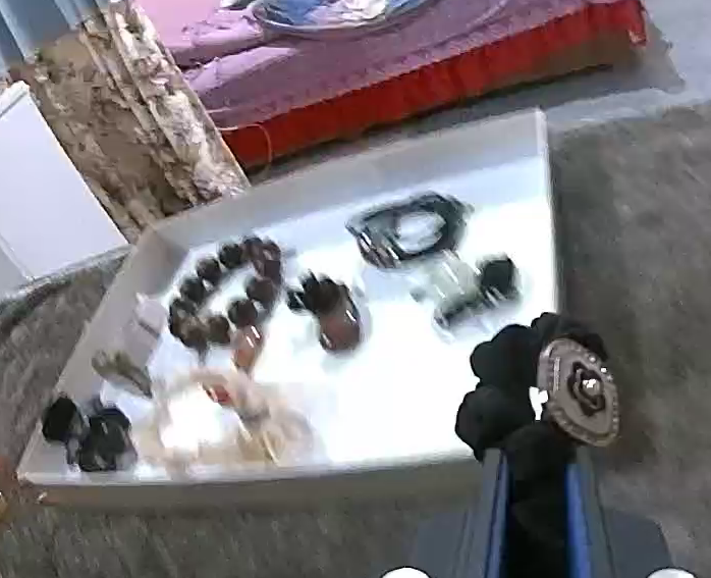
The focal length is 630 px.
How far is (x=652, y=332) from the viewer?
251 millimetres

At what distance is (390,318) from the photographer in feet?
1.101

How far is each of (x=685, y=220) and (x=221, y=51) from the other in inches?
98.28

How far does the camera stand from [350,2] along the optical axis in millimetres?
2137

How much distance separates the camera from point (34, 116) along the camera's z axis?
4.283ft

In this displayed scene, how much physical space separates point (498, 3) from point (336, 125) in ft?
2.571

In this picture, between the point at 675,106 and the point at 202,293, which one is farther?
the point at 202,293

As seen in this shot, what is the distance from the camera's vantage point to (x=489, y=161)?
39.4cm

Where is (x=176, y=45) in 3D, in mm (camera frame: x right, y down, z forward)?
(-890, -1103, 2711)

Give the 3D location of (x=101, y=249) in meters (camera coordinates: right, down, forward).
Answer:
(-0.636, -0.096, 1.462)

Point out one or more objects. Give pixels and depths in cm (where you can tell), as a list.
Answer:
- tray (538, 204)
- round metal charm (584, 392): 12.3 cm

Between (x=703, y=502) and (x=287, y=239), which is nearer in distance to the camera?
(x=703, y=502)

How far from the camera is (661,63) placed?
1941 millimetres

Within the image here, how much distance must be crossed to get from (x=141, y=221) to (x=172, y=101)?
1.090 feet

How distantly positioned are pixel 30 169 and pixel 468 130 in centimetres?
123.0

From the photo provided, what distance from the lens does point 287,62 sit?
2226mm

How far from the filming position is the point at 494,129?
38.1 centimetres

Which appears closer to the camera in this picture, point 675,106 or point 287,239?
point 675,106
